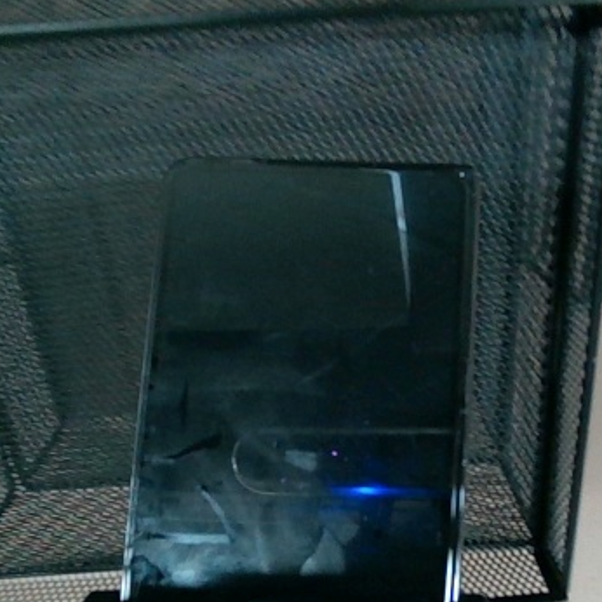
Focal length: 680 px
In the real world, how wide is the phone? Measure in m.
0.067 metres

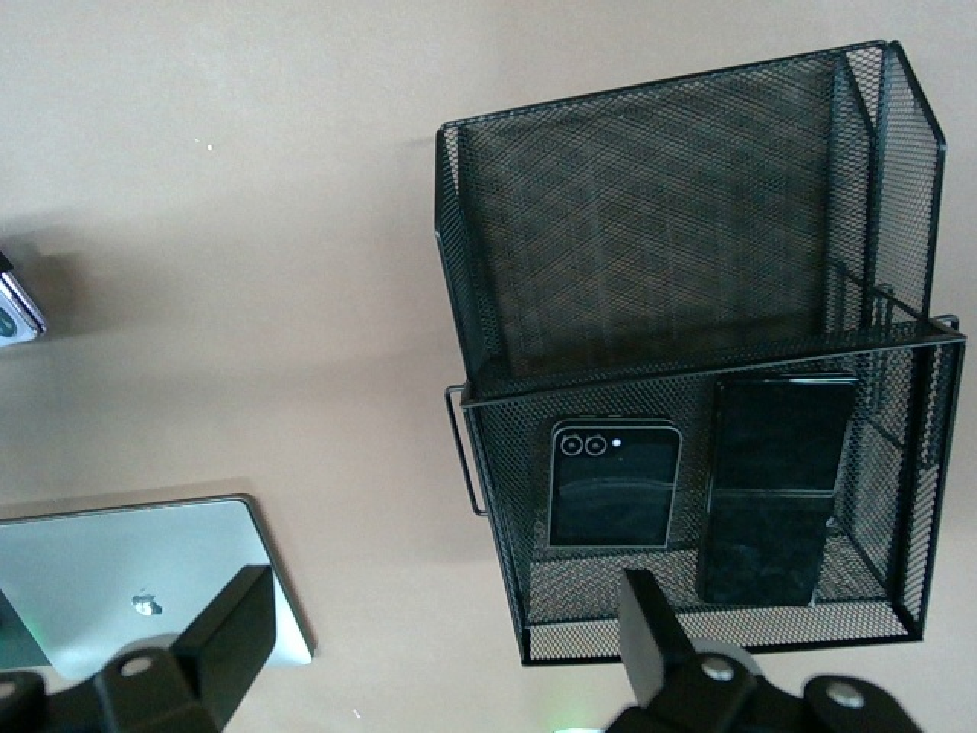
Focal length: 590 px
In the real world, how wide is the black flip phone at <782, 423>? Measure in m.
0.069 metres

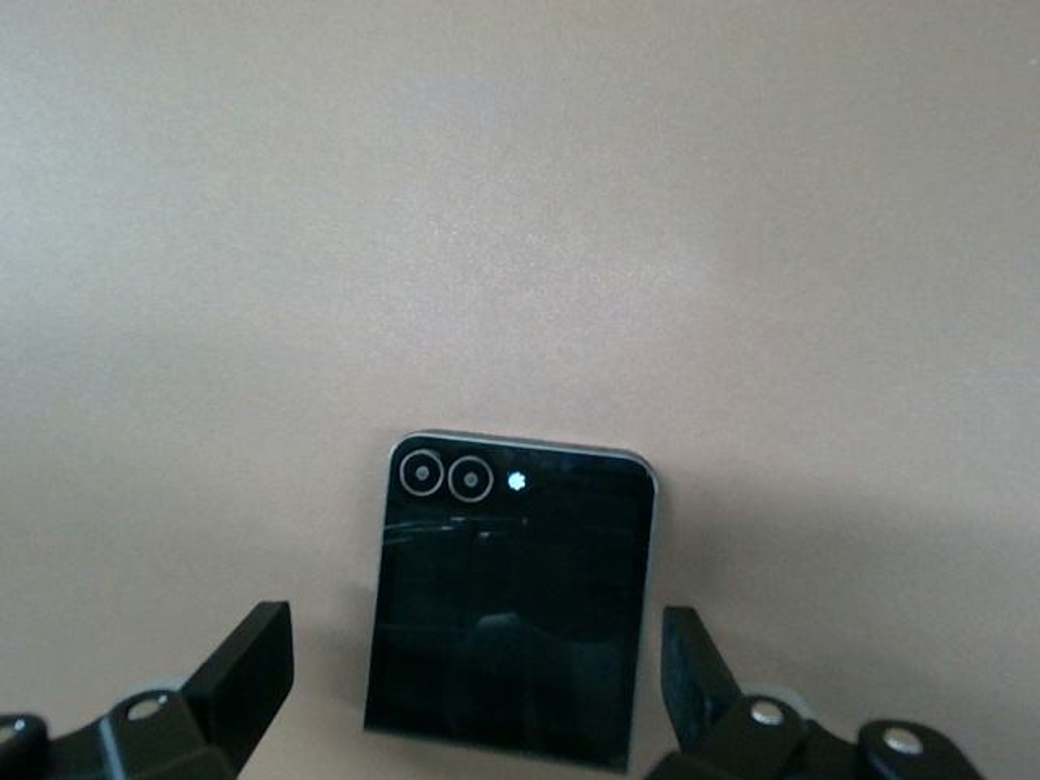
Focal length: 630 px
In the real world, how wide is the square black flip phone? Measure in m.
0.072 metres

